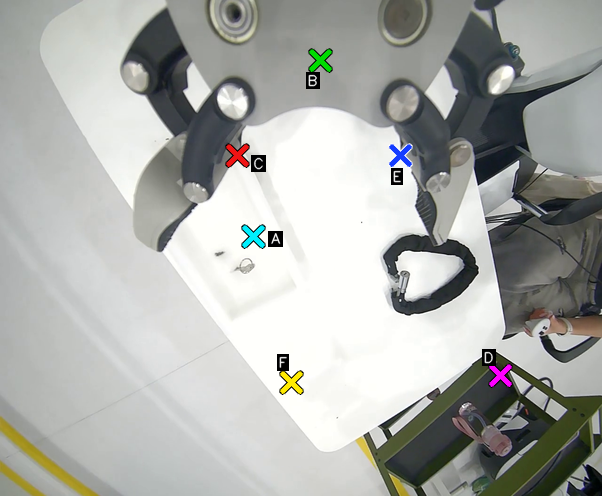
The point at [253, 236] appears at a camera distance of 14.8 inches.
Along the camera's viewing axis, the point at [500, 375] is 34.8 inches out.
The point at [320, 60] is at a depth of 2.0 inches.
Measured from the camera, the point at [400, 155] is 16.3 inches away.
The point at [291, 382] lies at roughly 18.6 inches from the camera.
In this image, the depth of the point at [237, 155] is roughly 13.1 inches.
